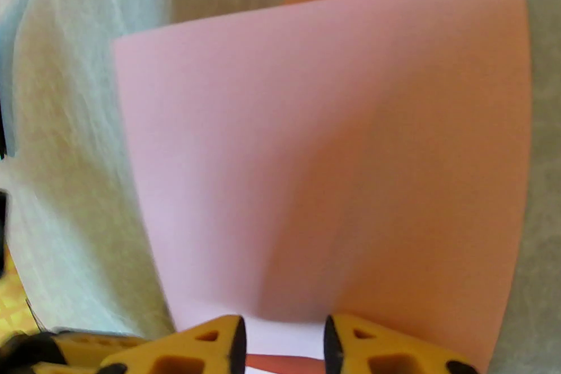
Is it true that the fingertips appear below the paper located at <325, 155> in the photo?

Yes.

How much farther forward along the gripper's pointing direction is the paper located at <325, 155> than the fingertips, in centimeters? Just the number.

1.1

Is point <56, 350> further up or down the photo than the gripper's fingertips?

Down.

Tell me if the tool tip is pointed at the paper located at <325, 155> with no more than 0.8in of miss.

No.

